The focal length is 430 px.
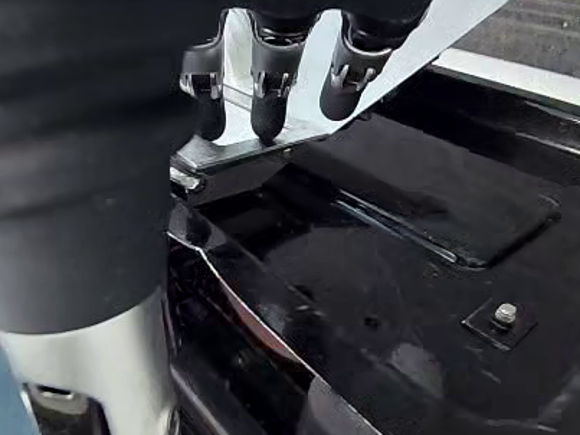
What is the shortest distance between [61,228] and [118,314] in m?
0.018

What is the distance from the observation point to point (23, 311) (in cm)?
5.7

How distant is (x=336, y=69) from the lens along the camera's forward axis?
0.168 m

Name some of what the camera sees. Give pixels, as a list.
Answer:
- door [426,241]

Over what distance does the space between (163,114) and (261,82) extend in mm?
129

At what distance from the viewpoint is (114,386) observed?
67mm

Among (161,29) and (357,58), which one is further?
(357,58)

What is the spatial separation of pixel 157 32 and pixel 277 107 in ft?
0.474

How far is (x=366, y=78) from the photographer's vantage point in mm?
168

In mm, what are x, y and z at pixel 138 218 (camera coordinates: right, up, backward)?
(-22, 0, -62)

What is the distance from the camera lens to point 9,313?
5.7 centimetres

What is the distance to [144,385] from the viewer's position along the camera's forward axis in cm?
7.1

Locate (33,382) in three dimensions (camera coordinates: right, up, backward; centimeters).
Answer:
(-4.2, -2.7, -6.5)

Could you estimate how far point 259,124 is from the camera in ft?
0.661

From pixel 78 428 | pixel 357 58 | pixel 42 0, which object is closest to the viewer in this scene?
pixel 42 0

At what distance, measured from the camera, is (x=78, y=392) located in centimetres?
6.5

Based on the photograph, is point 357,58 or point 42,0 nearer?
point 42,0

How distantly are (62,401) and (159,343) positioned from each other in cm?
1.8
